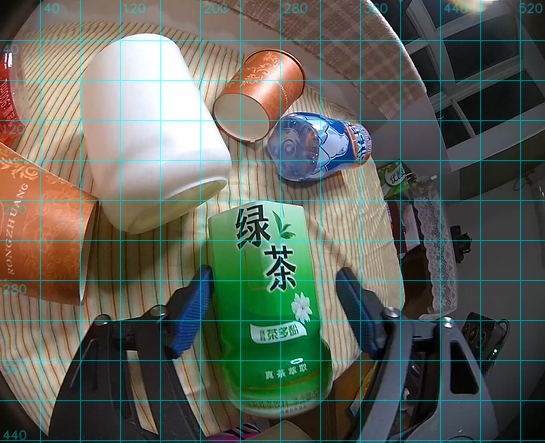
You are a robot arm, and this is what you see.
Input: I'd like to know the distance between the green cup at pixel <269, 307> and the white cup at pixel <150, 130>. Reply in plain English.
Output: The distance from the green cup at pixel <269, 307> to the white cup at pixel <150, 130> is 9.1 centimeters.
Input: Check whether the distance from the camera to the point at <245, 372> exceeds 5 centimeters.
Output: Yes.
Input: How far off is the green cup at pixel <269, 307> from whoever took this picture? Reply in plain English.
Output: The depth of the green cup at pixel <269, 307> is 9.1 centimeters.
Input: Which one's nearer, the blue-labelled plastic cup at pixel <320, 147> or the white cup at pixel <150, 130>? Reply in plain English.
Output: Of the blue-labelled plastic cup at pixel <320, 147> and the white cup at pixel <150, 130>, the one in front from the camera's view is the white cup.
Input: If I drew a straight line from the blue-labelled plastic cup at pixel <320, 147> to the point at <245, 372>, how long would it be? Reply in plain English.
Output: distance from the blue-labelled plastic cup at pixel <320, 147> to the point at <245, 372> is roughly 16.3 centimeters
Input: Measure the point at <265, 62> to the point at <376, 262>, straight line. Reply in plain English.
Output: The direct distance between the point at <265, 62> and the point at <376, 262> works out to 28.9 centimeters.
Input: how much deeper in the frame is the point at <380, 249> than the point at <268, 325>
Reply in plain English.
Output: The point at <380, 249> sits deeper in the scene than the point at <268, 325>, by 20.9 centimeters.
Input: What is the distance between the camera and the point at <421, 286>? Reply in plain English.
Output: The estimated depth of the point at <421, 286> from the camera is 108.8 centimeters.
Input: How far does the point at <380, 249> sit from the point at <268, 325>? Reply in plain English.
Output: The point at <380, 249> lies at a distance from the point at <268, 325> of about 27.0 centimeters.
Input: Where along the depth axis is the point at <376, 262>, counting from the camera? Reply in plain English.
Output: Looking through the camera, the point at <376, 262> is about 27.7 centimeters away.
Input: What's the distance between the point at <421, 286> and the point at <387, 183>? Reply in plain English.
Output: The Euclidean distance from the point at <421, 286> to the point at <387, 183> measures 91.9 centimeters.
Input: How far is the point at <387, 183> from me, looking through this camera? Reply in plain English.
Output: Seen from the camera, the point at <387, 183> lies at a depth of 67.9 centimeters.
